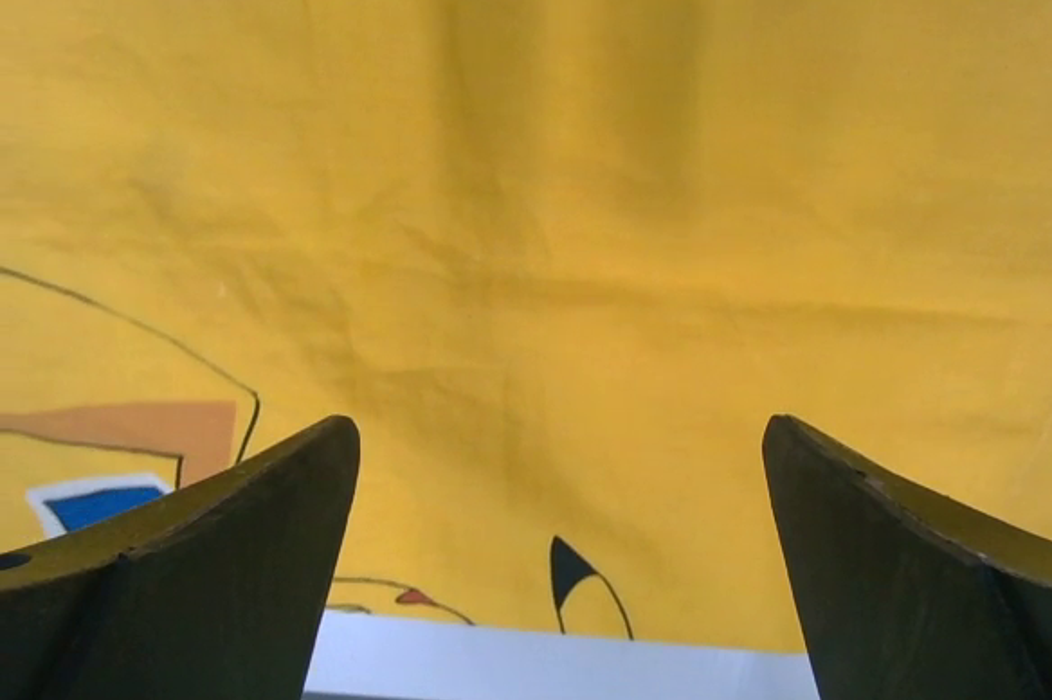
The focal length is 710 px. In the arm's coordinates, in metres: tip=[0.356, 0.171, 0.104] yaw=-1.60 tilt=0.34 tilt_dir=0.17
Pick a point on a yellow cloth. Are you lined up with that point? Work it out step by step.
Yellow cloth: at (559, 186)
Spot straight below the gripper: (581, 252)
Error right in the image ≈ -0.007 m
Error up in the image ≈ 0.022 m
Image right, in the arm's axes = (cos(yaw), sin(yaw)) = (cos(-1.60), sin(-1.60)) = (-0.029, -1.000)
Image up, in the arm's axes = (-sin(yaw), cos(yaw)) = (1.000, -0.029)
Move = error right · image right + error up · image up = -0.007 · (-0.029, -1.000) + 0.022 · (1.000, -0.029) = (0.022, 0.006) m
New position = tip + move = (0.356, 0.171) + (0.022, 0.006) = (0.378, 0.177) m
Distance to move = √(0.022² + 0.006²) = 0.023 m
Lined up (within 0.02 m)? 0.023 ≥ 0.02, so no
